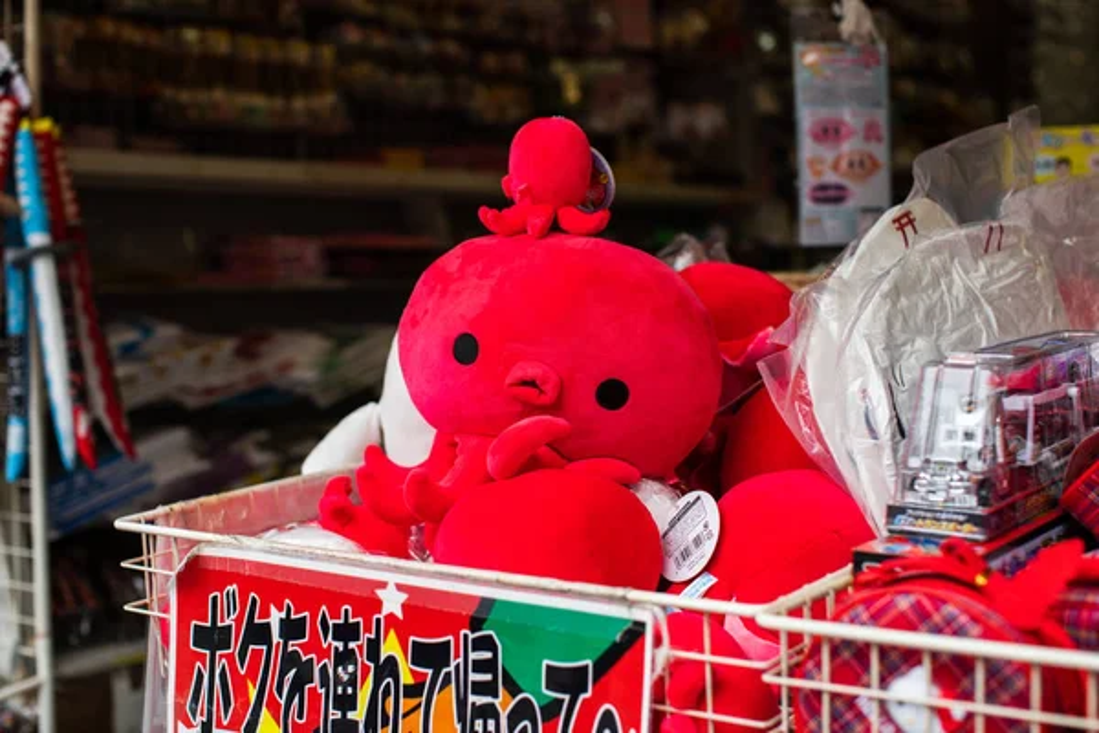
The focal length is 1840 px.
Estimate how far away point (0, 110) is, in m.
1.975
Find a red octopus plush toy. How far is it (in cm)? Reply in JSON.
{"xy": [541, 407], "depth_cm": 114.8}
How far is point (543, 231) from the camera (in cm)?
119.0
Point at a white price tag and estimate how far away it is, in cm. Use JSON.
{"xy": [691, 537], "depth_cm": 113.7}
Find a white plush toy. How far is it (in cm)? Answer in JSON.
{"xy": [376, 427], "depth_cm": 146.3}
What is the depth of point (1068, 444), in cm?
105.6
